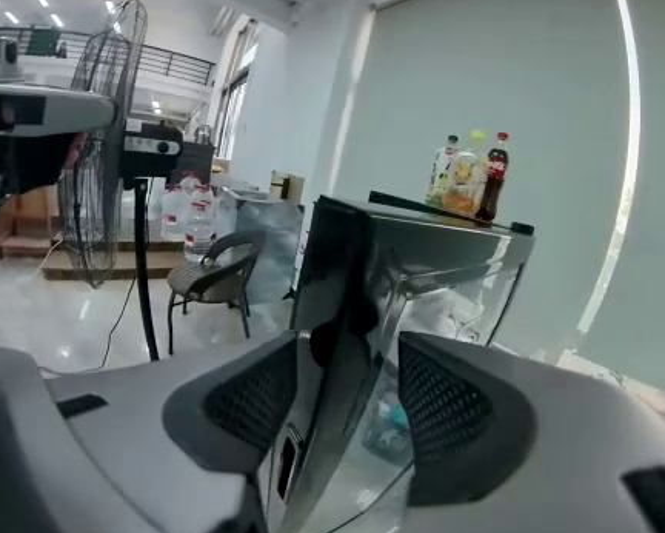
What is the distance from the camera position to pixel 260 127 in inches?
94.17

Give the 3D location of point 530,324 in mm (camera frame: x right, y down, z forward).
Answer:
(899, 307, 882)

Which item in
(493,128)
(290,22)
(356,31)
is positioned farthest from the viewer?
(290,22)

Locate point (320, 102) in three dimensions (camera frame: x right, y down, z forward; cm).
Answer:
(-10.7, -124.7, 151.7)

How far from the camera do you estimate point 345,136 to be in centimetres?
165.6

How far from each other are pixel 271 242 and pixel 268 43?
2883mm

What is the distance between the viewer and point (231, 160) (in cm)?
329.2

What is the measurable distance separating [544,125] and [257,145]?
2.694 meters

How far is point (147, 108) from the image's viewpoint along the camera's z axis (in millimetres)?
4317

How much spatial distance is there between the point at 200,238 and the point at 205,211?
235mm

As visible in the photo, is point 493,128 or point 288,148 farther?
point 288,148

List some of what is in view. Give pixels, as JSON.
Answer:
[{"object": "fridge door", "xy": [340, 299]}]

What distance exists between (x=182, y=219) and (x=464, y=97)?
7.745 feet

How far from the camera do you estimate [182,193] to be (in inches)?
75.30

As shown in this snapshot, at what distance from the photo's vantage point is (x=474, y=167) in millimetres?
438

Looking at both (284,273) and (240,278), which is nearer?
(240,278)

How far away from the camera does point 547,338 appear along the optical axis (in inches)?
32.42

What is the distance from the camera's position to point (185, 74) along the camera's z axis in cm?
439.7
